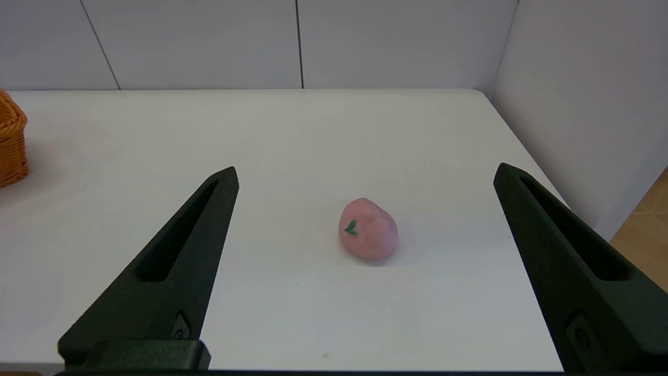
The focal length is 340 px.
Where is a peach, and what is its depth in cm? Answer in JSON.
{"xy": [368, 227], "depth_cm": 33.3}
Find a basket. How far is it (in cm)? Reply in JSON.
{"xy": [10, 138], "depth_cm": 44.5}
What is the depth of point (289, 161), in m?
0.507
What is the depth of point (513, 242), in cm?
36.9
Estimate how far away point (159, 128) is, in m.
0.603
